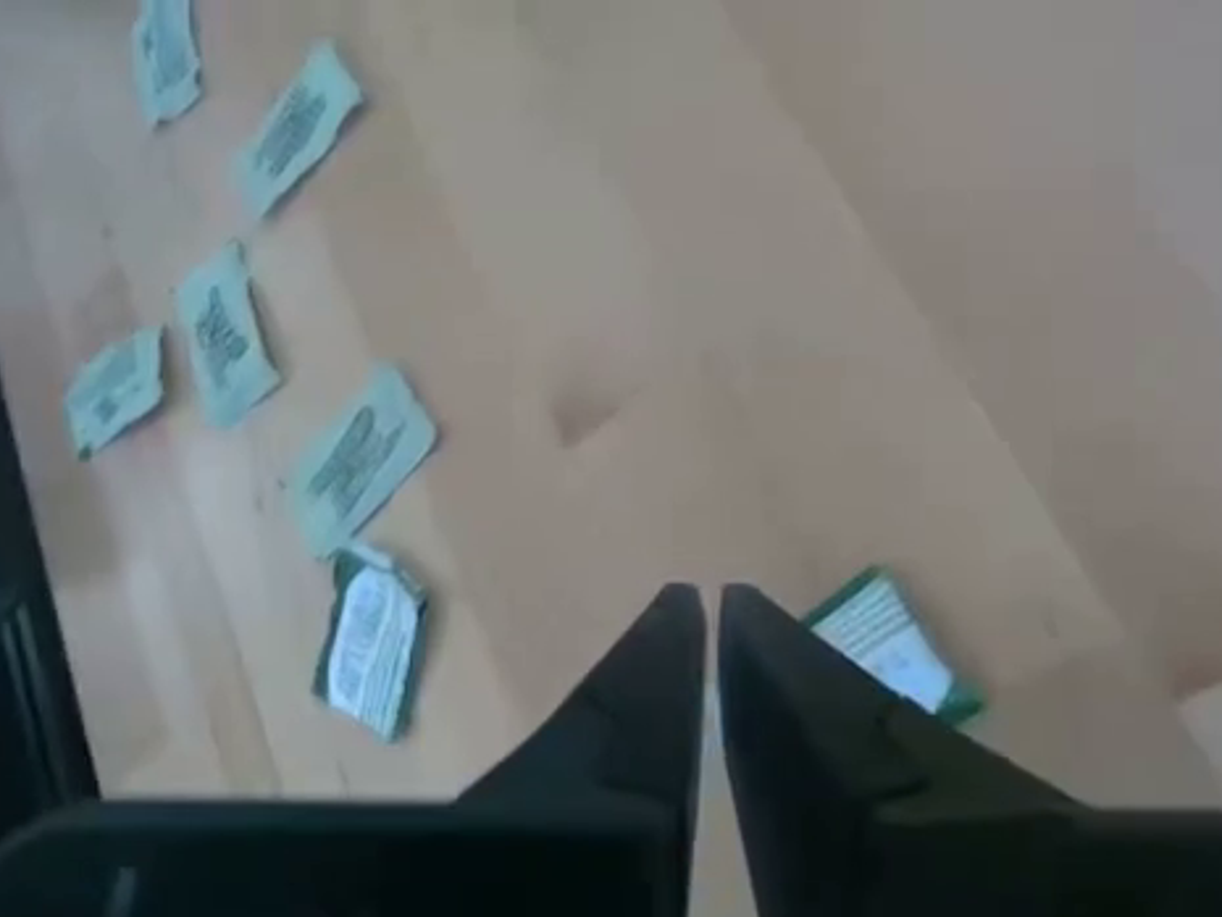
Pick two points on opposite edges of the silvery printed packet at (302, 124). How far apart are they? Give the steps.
Real size ≈ 6.0 cm
Edges: (245, 204), (343, 68)
Size in the image = √((343 − 245)² + (204 − 68)²) = 168 px
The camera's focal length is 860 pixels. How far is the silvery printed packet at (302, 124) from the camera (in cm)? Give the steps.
Depth = focal length × real size / size in the image = 860 × 6.0 / 168 = 30.7 cm
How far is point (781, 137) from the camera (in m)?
0.207
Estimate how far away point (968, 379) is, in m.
0.183
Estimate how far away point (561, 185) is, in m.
0.237
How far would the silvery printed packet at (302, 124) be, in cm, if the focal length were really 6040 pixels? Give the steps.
Depth = focal length × real size / size in the image = 6040 × 6.0 / 168 = 215.7 cm
